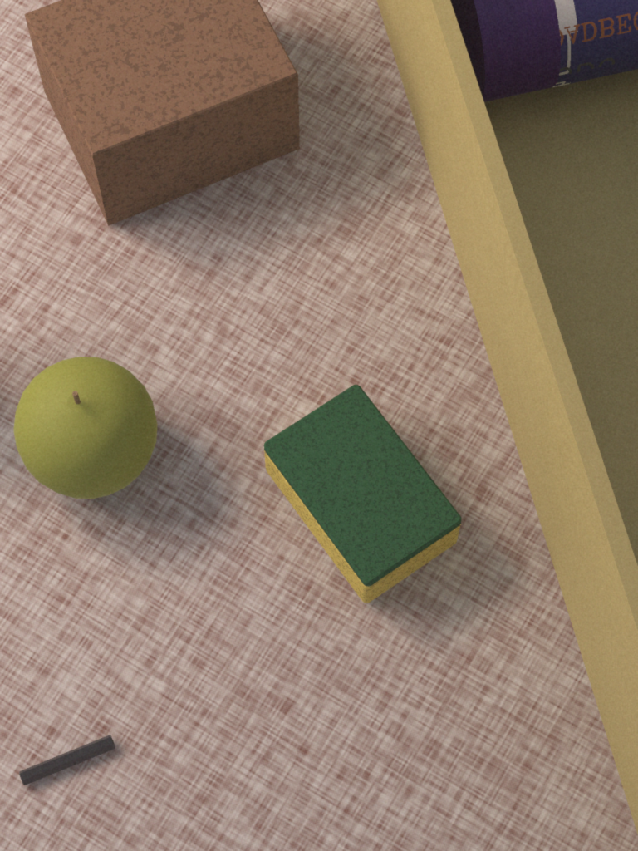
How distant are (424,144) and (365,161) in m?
0.03

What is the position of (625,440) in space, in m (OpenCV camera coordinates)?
(0.151, 0.007, 0.888)

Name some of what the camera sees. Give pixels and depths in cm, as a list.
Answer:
- sponge [361, 493]: 84.5 cm

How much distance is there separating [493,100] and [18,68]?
0.844ft

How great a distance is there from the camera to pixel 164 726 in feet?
2.75

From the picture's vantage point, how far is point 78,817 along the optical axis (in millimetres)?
821

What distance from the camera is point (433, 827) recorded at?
819mm

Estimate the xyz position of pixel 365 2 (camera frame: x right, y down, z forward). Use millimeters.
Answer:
(26, -233, 990)

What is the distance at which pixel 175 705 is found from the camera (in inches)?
33.10

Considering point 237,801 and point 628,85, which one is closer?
point 237,801

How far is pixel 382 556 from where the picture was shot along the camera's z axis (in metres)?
0.83

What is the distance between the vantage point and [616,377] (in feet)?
2.96

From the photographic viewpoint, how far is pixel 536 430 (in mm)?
835

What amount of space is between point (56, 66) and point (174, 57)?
0.06 metres

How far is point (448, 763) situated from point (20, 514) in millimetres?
239

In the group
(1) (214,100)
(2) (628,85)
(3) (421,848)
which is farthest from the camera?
(2) (628,85)

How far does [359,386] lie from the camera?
866 millimetres
